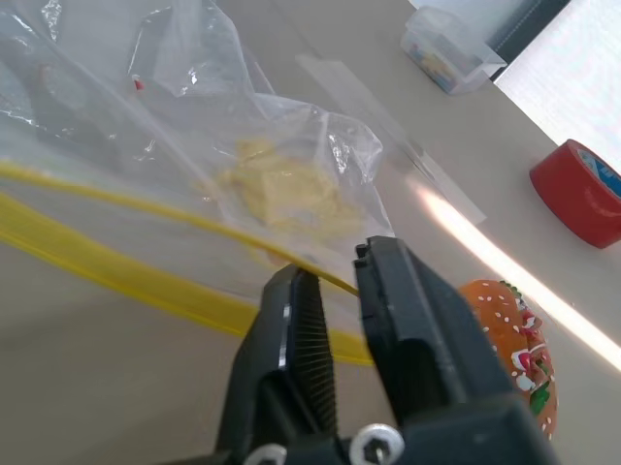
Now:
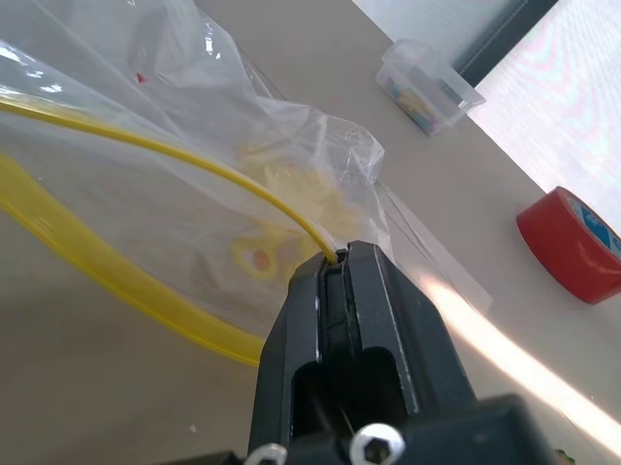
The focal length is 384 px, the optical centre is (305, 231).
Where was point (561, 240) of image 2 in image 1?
[574, 190]
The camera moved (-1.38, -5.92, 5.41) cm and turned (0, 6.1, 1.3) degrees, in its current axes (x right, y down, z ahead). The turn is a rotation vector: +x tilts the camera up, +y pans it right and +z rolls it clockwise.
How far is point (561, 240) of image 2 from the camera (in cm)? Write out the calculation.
Same point in image 1: (574, 190)
Lens distortion: small
Corrected for the turn = (574, 190) rotated by (0, -6.1, -1.3) degrees = (516, 187)
Disparity in y = 187 − 240 = -53 px
Pixels from centre = 187 − 231 = -44 px
Depth = (focal length × move down − pixels from centre × move ahead) / disparity = (384 × (-5.92) − (-44) × 5.41) / (-53) = (-2273.28 − (-238.04)) / (-53) = -2035.24 / (-53) = 38.4 cm
